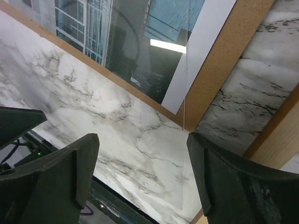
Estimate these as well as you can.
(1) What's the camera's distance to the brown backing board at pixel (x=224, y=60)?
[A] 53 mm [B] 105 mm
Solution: B
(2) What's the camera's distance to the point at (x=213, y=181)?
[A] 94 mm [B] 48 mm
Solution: A
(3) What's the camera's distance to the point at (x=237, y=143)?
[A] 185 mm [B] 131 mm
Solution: B
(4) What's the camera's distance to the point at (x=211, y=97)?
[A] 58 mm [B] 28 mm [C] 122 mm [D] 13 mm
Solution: C
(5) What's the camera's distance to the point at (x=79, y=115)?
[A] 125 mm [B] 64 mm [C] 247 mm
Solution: C
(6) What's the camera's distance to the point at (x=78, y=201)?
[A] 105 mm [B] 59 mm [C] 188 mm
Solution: A
